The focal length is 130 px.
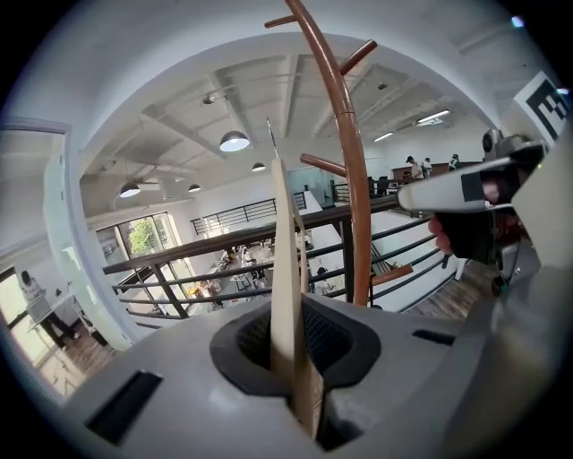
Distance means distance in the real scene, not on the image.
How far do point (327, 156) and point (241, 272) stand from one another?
20.950 ft

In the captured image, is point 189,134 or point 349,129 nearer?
point 349,129

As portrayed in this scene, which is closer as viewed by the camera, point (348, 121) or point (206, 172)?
point (348, 121)

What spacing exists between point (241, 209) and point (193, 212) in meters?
2.392

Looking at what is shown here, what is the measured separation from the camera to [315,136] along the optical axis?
5363 mm

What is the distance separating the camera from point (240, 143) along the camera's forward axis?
207.8 cm

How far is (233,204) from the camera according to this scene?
591.5 cm

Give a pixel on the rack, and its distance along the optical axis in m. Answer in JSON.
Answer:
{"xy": [353, 179], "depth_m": 0.191}

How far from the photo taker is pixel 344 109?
0.155 metres

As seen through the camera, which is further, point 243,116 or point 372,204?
point 243,116

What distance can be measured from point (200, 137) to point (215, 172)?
85.24 inches

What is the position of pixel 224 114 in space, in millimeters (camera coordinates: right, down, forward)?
(-1669, -2956, 2733)

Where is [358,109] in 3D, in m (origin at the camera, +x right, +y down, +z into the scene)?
(2.406, -4.046, 3.472)

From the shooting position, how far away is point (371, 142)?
5.058 m

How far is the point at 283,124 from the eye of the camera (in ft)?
13.574

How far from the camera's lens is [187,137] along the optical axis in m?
2.709

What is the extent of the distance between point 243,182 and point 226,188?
80.1 cm

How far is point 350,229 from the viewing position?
2.531ft

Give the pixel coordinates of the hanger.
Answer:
(285, 287)
